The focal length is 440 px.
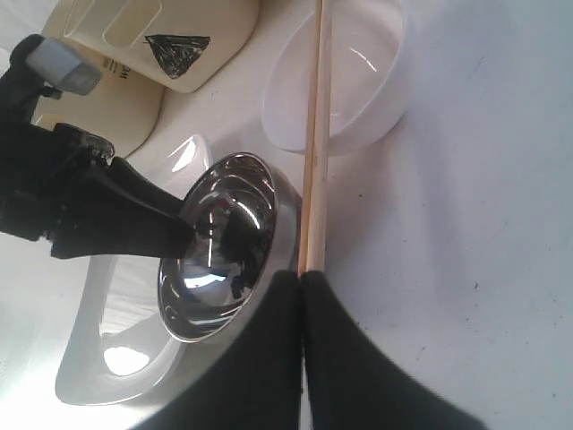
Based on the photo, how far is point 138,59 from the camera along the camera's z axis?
1.826 feet

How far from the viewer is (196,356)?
358 mm

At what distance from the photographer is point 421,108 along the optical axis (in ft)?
0.992

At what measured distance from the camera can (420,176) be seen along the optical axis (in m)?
0.280

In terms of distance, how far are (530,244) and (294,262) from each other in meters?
0.128

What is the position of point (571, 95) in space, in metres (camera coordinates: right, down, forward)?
(0.150, -0.053, 0.234)

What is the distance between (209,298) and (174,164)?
22.6 centimetres

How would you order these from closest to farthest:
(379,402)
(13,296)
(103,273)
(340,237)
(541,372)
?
1. (379,402)
2. (541,372)
3. (340,237)
4. (103,273)
5. (13,296)

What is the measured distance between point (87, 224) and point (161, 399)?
18.2 centimetres

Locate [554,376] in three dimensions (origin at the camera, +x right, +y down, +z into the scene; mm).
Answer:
(112, 75, 185)

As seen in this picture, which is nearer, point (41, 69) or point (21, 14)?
point (41, 69)

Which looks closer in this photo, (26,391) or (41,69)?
(41,69)

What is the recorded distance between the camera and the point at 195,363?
356mm

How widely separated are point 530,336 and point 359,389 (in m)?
0.168

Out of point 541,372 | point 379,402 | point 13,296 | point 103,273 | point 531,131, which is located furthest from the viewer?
point 13,296

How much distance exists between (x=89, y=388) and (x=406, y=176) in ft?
1.119

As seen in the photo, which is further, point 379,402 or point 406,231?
point 406,231

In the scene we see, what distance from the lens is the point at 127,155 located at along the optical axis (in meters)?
0.682

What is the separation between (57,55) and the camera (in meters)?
0.264

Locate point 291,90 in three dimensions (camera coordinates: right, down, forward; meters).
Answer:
(0.005, -0.083, 0.346)

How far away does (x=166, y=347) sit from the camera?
36.5cm

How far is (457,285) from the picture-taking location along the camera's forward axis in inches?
9.16

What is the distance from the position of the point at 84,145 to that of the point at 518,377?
0.265 m
